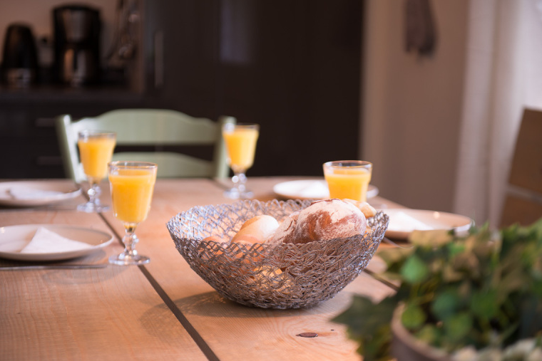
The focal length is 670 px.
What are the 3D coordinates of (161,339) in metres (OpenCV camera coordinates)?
(-0.11, 0.17, 0.70)

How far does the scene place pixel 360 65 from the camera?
10.9ft

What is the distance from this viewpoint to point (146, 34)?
3093mm

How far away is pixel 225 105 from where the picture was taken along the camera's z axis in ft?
10.5

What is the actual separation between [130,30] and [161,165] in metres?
1.64

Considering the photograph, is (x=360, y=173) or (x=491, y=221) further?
(x=491, y=221)

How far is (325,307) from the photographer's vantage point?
2.63ft

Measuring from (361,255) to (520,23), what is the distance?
1.83m

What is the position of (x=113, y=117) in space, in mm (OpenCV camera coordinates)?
(-476, -191, 2016)

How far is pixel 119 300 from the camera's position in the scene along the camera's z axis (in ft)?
2.70

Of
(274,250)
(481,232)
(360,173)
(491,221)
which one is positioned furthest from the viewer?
(491,221)

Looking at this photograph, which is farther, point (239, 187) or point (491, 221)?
point (491, 221)

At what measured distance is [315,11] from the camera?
10.5ft

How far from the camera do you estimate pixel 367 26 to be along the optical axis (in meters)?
3.33

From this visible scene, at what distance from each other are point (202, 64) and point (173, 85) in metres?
0.17

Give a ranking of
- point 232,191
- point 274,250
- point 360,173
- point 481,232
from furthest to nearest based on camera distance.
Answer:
point 232,191, point 360,173, point 274,250, point 481,232

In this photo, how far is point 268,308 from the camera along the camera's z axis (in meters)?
0.79

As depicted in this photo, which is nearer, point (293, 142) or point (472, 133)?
point (472, 133)

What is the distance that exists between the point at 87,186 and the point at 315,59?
1.86m

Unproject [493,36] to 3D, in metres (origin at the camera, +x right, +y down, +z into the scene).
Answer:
(0.81, -0.52, 2.43)

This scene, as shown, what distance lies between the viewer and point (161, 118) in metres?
2.08

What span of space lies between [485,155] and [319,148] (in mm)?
1000

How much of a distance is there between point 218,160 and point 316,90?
54.4 inches
